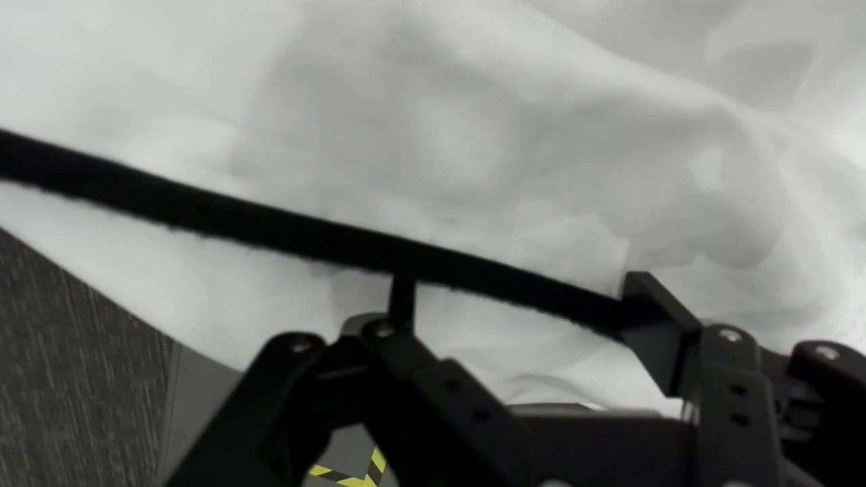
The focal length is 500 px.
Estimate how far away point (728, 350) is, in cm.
11.4
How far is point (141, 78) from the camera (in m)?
0.119
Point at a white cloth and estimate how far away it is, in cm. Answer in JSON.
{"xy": [590, 139], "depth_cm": 13.8}
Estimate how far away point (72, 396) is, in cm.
157.8
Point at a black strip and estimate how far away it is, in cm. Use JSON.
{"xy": [76, 174], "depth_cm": 12.6}
